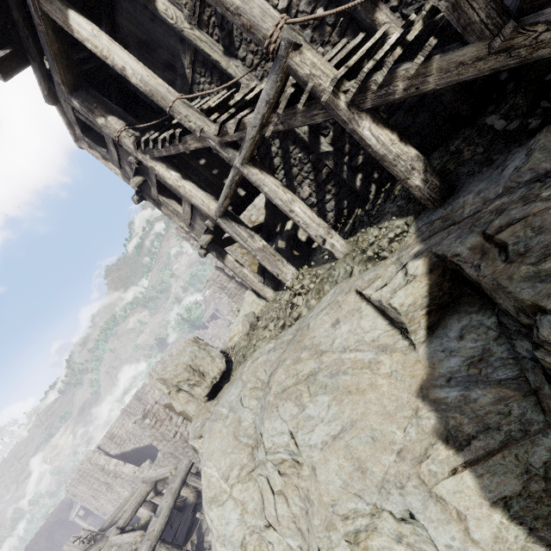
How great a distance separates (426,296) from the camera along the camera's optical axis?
351 cm

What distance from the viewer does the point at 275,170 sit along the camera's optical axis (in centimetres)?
830

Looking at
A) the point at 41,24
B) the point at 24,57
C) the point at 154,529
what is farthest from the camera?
the point at 154,529

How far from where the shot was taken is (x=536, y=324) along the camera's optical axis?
2318 millimetres

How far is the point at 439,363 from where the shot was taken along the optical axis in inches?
131

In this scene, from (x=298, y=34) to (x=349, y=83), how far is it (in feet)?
2.94

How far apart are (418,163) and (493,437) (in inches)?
135

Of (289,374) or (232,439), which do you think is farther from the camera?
(232,439)

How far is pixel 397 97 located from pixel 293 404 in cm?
481

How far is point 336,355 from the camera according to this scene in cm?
445

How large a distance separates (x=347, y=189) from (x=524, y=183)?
490cm

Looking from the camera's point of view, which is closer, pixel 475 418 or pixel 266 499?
pixel 475 418

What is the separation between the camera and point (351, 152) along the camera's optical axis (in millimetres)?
6629

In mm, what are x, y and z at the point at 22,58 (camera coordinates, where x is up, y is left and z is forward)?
(5018, 5833, 6359)

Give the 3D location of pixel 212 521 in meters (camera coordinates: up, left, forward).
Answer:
(-5.47, 1.41, 6.13)

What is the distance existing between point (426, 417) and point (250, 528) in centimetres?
474

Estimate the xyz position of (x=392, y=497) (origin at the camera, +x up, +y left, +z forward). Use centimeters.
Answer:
(-251, -132, 312)

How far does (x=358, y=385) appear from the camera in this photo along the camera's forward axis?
13.1 feet

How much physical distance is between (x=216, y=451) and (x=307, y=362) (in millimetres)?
3801

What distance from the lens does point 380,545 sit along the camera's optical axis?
10.7 ft

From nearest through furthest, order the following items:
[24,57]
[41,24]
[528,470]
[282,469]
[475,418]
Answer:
[528,470], [475,418], [282,469], [41,24], [24,57]

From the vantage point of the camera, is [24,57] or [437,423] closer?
[437,423]

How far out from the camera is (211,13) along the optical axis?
599cm
